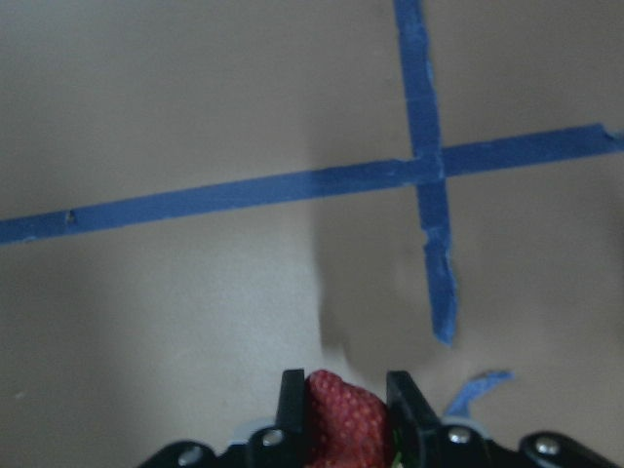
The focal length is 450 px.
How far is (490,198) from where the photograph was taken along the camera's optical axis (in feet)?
0.49

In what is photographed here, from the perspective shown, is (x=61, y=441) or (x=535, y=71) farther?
(x=61, y=441)

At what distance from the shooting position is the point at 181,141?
0.536 ft

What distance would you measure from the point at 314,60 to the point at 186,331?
0.11 meters

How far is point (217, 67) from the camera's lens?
156 mm

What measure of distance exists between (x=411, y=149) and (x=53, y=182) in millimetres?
137

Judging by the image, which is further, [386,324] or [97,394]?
[97,394]

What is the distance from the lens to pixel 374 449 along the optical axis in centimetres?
12.9

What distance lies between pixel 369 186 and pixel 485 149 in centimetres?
3.9

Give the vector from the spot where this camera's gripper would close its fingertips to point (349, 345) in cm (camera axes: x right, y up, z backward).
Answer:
(0.1, 1.7, -0.9)

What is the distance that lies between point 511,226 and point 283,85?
0.09 meters

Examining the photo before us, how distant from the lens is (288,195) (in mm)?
161

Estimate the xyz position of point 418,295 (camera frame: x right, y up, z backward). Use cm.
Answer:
(3.8, -2.1, -16.1)

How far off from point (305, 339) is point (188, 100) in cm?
9.7

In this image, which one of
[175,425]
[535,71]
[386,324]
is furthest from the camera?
[175,425]

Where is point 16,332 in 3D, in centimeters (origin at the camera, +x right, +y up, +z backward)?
(-12.8, -4.2, -19.4)

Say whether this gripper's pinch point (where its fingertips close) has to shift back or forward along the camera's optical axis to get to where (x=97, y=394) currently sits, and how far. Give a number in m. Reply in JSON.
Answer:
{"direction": "forward", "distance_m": 0.033}

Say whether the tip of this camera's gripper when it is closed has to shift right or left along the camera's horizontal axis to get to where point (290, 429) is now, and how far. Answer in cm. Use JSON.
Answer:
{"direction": "left", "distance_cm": 1.8}

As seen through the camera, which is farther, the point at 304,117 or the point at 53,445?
the point at 53,445

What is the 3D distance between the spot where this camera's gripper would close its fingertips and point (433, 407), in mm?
34

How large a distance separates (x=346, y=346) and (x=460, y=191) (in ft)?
0.23

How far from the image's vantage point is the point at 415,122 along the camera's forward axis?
149 millimetres

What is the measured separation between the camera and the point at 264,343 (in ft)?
0.57

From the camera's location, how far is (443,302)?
16.0cm

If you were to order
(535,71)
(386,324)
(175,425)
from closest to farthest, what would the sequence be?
(535,71), (386,324), (175,425)

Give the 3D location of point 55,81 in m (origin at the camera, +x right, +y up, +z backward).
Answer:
(-0.096, 0.057, -0.167)

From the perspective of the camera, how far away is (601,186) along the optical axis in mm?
144
